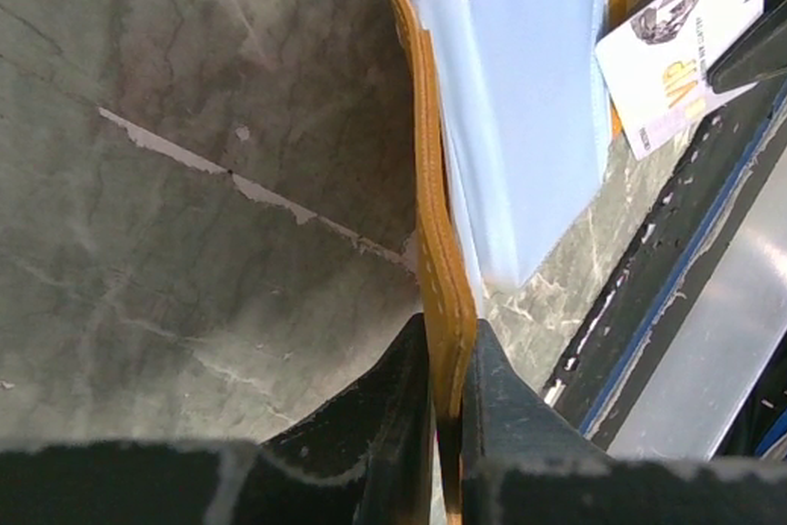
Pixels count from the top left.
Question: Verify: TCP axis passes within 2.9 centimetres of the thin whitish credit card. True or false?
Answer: False

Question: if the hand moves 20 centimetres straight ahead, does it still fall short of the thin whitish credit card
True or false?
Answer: False

